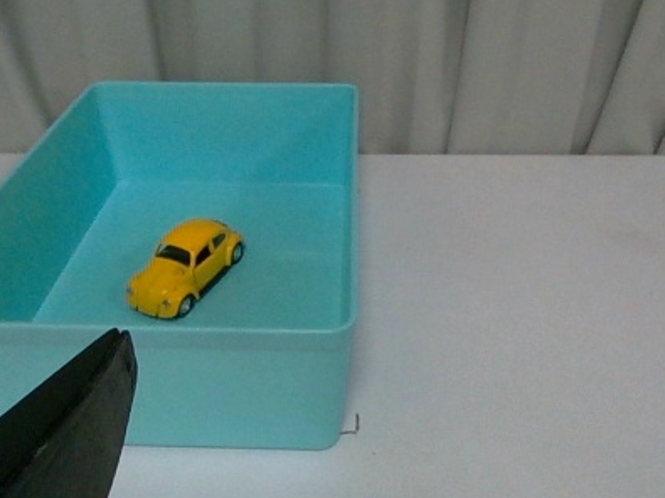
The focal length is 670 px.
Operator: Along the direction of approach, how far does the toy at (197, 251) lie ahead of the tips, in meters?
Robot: I'd say 0.305 m.
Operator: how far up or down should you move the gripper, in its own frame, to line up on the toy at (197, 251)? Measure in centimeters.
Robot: Go 19.8 cm down.
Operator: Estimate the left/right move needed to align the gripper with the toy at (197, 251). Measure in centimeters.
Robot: Looks like 10.3 cm to the left.
